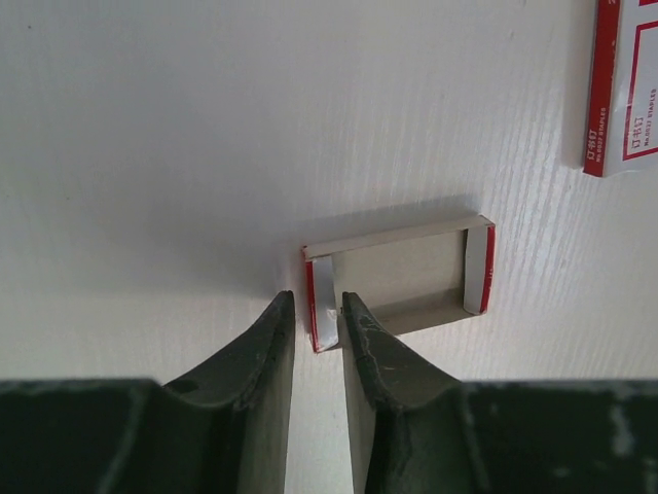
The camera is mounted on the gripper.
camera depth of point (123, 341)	0.146 m.
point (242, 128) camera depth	0.128 m.
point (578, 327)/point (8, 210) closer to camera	Point (8, 210).
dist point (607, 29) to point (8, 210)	0.186 m.
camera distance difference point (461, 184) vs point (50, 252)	0.027 m.
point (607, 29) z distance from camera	0.140 m.
